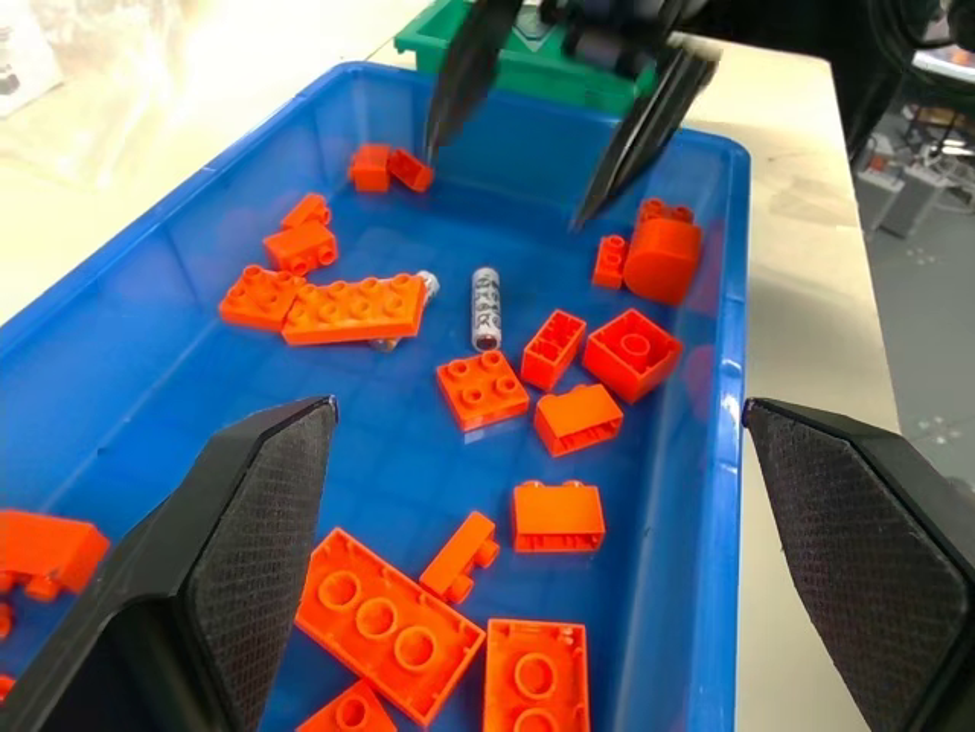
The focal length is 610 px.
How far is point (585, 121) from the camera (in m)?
0.321
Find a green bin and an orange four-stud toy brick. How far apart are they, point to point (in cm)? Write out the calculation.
Green bin: at (424, 38), depth: about 33.4 cm
Orange four-stud toy brick: at (370, 616), depth: about 18.1 cm
Difference in the image plane: about 26.0 cm
Depth difference = 33.4 - 18.1 = 15.3 cm
Total distance = sqrt(difference in the image plane^2 + depth difference^2) = sqrt(26.0^2 + 15.3^2) = 30.2 cm
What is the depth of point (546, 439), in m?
0.237
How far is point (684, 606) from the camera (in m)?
0.150
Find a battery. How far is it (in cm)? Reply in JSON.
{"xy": [485, 282], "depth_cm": 28.2}
